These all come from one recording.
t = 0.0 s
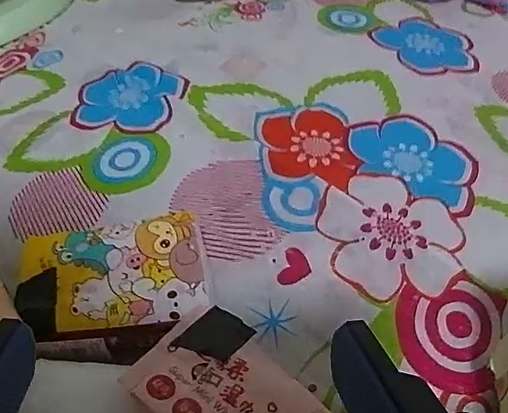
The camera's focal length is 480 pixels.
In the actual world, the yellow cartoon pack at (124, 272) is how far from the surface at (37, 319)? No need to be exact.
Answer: roughly 36 mm
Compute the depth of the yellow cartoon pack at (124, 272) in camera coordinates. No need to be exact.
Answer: roughly 166 mm
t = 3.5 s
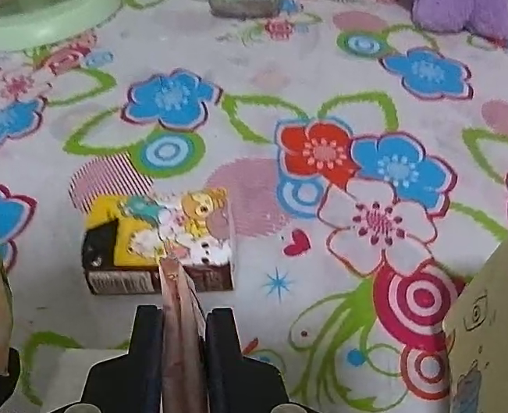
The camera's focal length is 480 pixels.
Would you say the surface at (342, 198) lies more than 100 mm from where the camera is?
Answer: yep
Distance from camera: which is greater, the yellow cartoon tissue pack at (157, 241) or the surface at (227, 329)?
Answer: the yellow cartoon tissue pack at (157, 241)
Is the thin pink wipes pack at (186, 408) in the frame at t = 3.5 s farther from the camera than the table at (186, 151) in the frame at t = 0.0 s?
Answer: nope
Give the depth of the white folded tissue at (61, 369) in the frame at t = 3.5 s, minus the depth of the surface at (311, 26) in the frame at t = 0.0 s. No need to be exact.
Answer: -159 mm
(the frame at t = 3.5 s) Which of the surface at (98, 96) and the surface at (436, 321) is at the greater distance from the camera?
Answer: the surface at (98, 96)
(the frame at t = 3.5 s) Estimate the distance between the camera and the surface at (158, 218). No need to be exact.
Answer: roughly 229 mm
